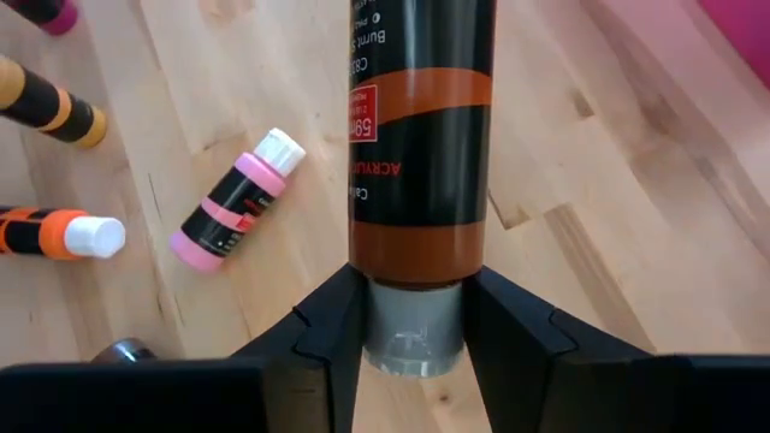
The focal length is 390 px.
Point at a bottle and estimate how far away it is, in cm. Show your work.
Location: (253, 184)
Edges: (186, 262), (291, 138)
Size in the image = sqrt((291 - 186)**2 + (262 - 138)**2) = 162 px
Physical size ~ 9.8 cm
Depth = focal length * physical size / size in the image = 390 * 9.8 / 162 = 23.6 cm
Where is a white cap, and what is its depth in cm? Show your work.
Location: (279, 150)
Edges: (264, 138), (296, 165)
Size in the image = sqrt((296 - 264)**2 + (165 - 138)**2) = 42 px
Physical size ~ 2.6 cm
Depth = focal length * physical size / size in the image = 390 * 2.6 / 42 = 24.1 cm
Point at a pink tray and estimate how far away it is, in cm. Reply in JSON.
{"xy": [741, 30], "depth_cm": 24.2}
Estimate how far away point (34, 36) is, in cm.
32.3
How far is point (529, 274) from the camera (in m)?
0.237
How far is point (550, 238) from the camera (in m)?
0.240
